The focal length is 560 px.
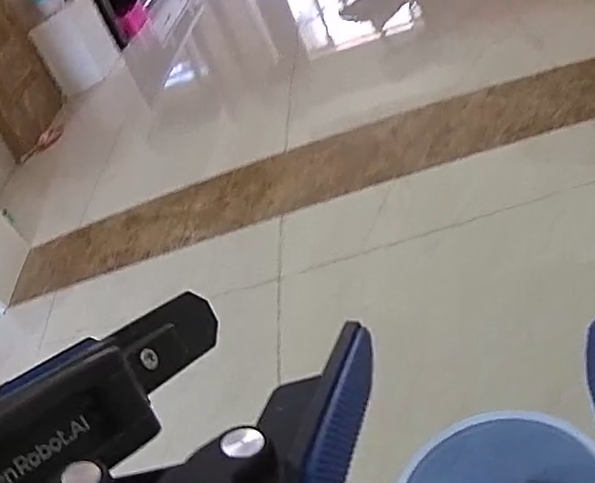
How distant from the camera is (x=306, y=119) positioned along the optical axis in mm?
1656

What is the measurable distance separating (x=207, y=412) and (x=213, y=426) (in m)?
0.04

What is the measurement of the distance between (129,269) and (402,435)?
92.3 cm

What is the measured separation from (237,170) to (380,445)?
0.96m

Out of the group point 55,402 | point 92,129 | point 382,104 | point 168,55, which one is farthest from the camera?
point 168,55

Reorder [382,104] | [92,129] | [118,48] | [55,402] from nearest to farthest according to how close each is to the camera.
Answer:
[55,402] → [382,104] → [92,129] → [118,48]

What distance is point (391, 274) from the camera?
1098mm

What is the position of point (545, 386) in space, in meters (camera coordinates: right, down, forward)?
(0.375, 0.236, 0.803)

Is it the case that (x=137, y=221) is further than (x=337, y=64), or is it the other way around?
(x=337, y=64)

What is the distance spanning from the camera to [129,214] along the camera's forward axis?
170.0 centimetres

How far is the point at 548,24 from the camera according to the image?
1.53 metres

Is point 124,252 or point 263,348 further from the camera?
point 124,252

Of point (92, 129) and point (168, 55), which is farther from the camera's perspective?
point (168, 55)

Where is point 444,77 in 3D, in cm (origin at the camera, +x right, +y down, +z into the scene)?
(40.9, -47.1, 152.6)

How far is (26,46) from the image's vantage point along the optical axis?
2.63 m

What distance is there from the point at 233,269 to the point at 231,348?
0.22 metres

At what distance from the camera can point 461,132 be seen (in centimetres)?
131.4

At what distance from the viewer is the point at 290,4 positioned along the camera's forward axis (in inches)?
97.13

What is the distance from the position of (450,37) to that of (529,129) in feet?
1.98

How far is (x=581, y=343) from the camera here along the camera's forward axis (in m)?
0.82

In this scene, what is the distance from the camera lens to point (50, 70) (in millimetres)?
2810

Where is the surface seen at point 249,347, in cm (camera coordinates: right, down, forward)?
(-10.3, 21.0, 113.0)

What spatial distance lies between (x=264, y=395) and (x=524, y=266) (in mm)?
543
